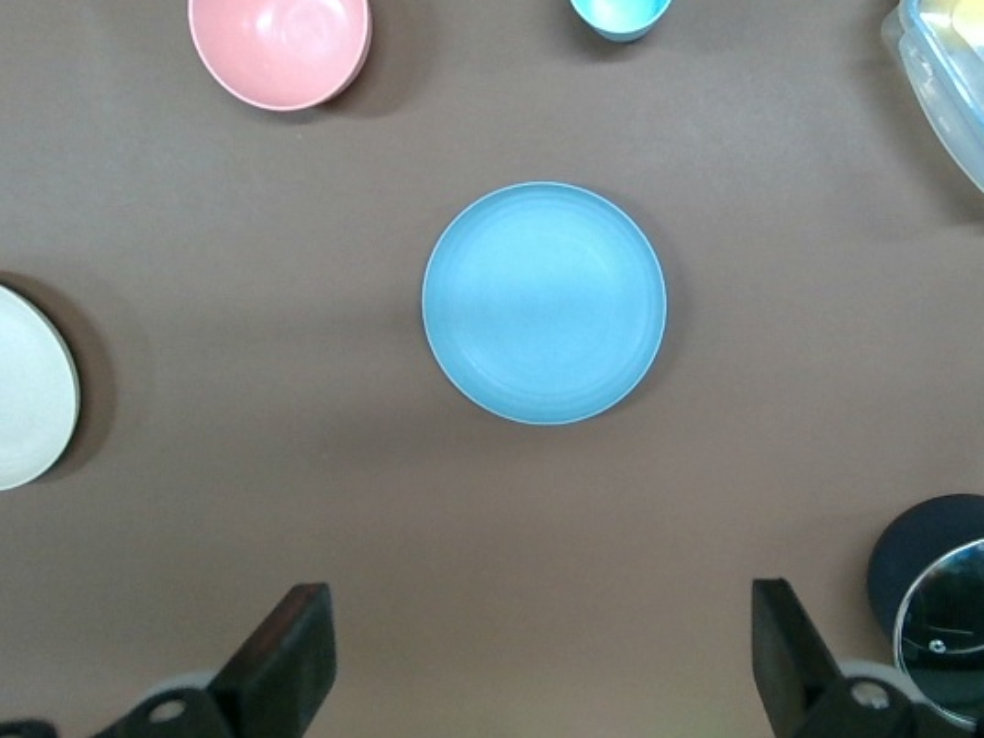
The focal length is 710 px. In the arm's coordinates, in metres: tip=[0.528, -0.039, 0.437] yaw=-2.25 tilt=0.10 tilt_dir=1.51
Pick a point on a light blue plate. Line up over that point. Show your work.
Light blue plate: pixel (544, 305)
Spot straight below the gripper: (617, 310)
Offset right in the image ≈ -0.061 m
Offset up in the image ≈ 0.005 m
Image right, in the arm's axes = (cos(yaw), sin(yaw)) = (cos(-2.25), sin(-2.25)) = (-0.628, -0.778)
Image up, in the arm's axes = (-sin(yaw), cos(yaw)) = (0.778, -0.628)
Move = offset right × image right + offset up × image up = -0.061 × (-0.628, -0.778) + 0.005 × (0.778, -0.628) = (0.042, 0.044) m
New position = tip + move = (0.528, -0.039) + (0.042, 0.044) = (0.570, 0.005) m
Distance to move = √(0.042² + 0.044²) = 0.061 m
Lined up already (within 0.02 m)? 0.061 ≥ 0.02, so no
